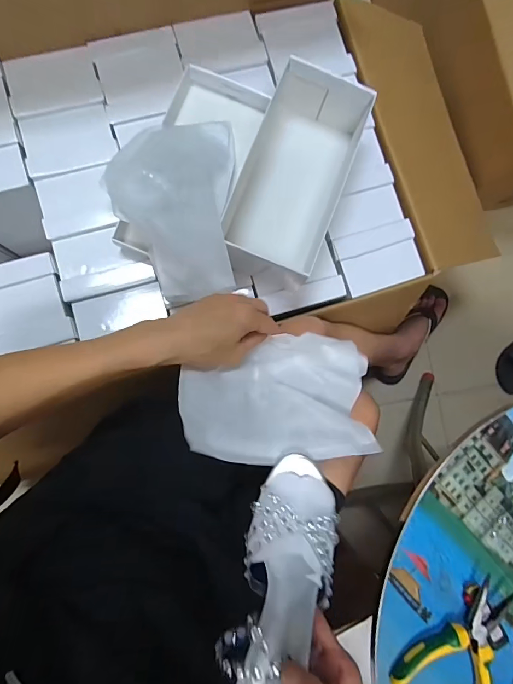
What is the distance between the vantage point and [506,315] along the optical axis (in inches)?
39.06

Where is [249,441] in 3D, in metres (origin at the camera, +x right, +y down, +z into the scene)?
(-0.007, 0.104, 0.399)

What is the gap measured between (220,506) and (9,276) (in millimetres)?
456

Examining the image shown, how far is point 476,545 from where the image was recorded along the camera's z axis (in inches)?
16.49

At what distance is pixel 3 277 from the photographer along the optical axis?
1.860 feet

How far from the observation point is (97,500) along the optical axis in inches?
19.21

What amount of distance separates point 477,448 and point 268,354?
10.14 inches

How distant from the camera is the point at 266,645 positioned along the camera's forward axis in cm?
31.9

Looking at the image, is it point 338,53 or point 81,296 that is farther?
point 338,53

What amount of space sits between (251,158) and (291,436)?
43.7cm

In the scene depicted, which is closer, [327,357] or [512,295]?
[327,357]

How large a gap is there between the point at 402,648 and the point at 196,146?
0.67m

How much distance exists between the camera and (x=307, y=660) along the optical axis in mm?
324

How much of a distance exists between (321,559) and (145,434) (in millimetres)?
300

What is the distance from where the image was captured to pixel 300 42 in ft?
2.15

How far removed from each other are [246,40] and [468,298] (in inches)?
31.75

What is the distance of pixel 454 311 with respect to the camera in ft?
3.42

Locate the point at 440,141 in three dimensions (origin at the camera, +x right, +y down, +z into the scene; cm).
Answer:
(38.5, -41.9, 79.8)

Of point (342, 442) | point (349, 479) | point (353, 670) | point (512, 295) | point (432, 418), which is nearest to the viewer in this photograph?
point (353, 670)

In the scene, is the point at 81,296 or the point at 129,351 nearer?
the point at 129,351

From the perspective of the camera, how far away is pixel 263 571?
372 mm

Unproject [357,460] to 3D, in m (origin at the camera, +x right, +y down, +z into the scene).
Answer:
(0.147, 0.171, 0.553)

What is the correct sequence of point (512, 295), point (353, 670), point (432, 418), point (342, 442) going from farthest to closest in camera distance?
point (512, 295) → point (432, 418) → point (342, 442) → point (353, 670)
